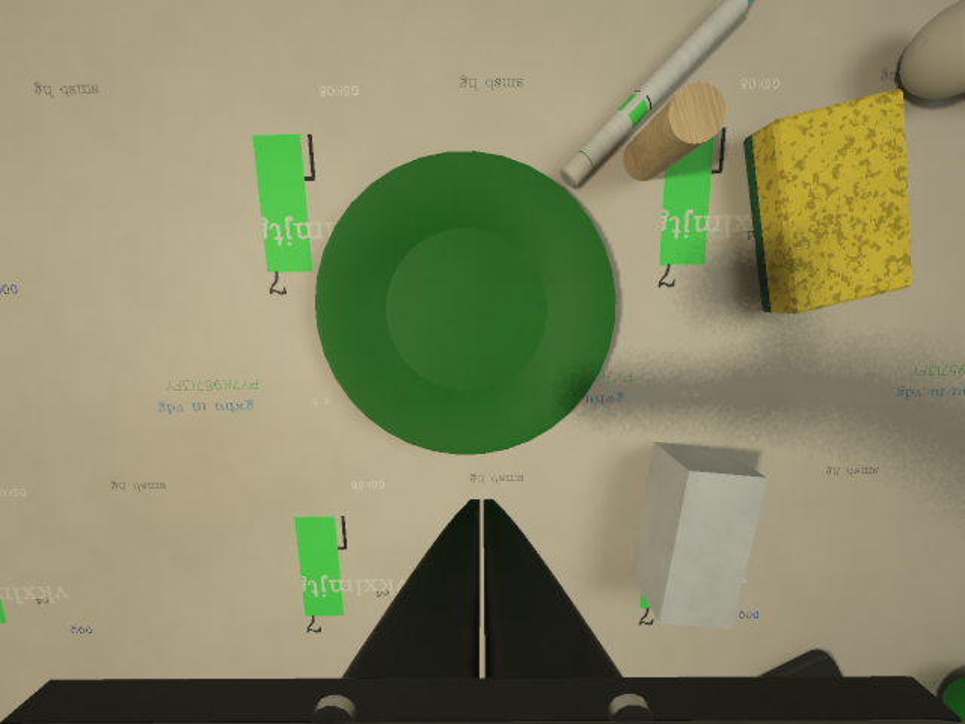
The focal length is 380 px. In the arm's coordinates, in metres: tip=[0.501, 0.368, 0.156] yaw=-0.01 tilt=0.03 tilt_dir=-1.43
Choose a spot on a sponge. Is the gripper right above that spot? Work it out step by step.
Sponge: pixel (831, 204)
Where the gripper would land: (480, 392)
Offset right in the image ≈ 0.196 m
Offset up in the image ≈ 0.113 m
Image right, in the arm's axes = (cos(yaw), sin(yaw)) = (cos(-0.01), sin(-0.01)) = (1.000, -0.010)
Image up, in the arm's axes = (-sin(yaw), cos(yaw)) = (0.010, 1.000)
Move = offset right * image right + offset up * image up = 0.196 * (1.000, -0.010) + 0.113 * (0.010, 1.000) = (0.197, 0.111) m
Target = tip + move = (0.501, 0.368) + (0.197, 0.111) = (0.698, 0.479) m
Distance to move = sqrt(0.197^2 + 0.111^2) = 0.226 m
Lined up (within 0.02 m)? 0.226 >= 0.02, so no
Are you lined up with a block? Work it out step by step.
Block: pixel (695, 534)
Where the gripper would land: (480, 392)
Offset right in the image ≈ 0.127 m
Offset up in the image ≈ -0.076 m
Image right, in the arm's axes = (cos(yaw), sin(yaw)) = (cos(-0.01), sin(-0.01)) = (1.000, -0.010)
Image up, in the arm's axes = (-sin(yaw), cos(yaw)) = (0.010, 1.000)
Move = offset right * image right + offset up * image up = 0.127 * (1.000, -0.010) + (-0.076) * (0.010, 1.000) = (0.126, -0.077) m
Target = tip + move = (0.501, 0.368) + (0.126, -0.077) = (0.627, 0.291) m
Distance to move = sqrt(0.126^2 + (-0.077)^2) = 0.148 m
Lined up (within 0.02 m)? 0.148 >= 0.02, so no
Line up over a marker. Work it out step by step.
Marker: pixel (653, 89)
Where the gripper would land: (480, 392)
Offset right in the image ≈ 0.097 m
Offset up in the image ≈ 0.176 m
Image right, in the arm's axes = (cos(yaw), sin(yaw)) = (cos(-0.01), sin(-0.01)) = (1.000, -0.010)
Image up, in the arm's axes = (-sin(yaw), cos(yaw)) = (0.010, 1.000)
Move = offset right * image right + offset up * image up = 0.097 * (1.000, -0.010) + 0.176 * (0.010, 1.000) = (0.099, 0.175) m
Target = tip + move = (0.501, 0.368) + (0.099, 0.175) = (0.600, 0.543) m
Distance to move = sqrt(0.099^2 + 0.175^2) = 0.201 m
Lined up before the move (within 0.02 m)? 0.201 >= 0.02, so no
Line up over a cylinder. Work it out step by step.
Cylinder: pixel (676, 130)
Where the gripper would land: (480, 392)
Offset right in the image ≈ 0.092 m
Offset up in the image ≈ 0.138 m
Image right, in the arm's axes = (cos(yaw), sin(yaw)) = (cos(-0.01), sin(-0.01)) = (1.000, -0.010)
Image up, in the arm's axes = (-sin(yaw), cos(yaw)) = (0.010, 1.000)
Move = offset right * image right + offset up * image up = 0.092 * (1.000, -0.010) + 0.138 * (0.010, 1.000) = (0.093, 0.137) m
Target = tip + move = (0.501, 0.368) + (0.093, 0.137) = (0.594, 0.505) m
Distance to move = sqrt(0.093^2 + 0.137^2) = 0.166 m
Lined up before the move (within 0.02 m)? 0.166 >= 0.02, so no
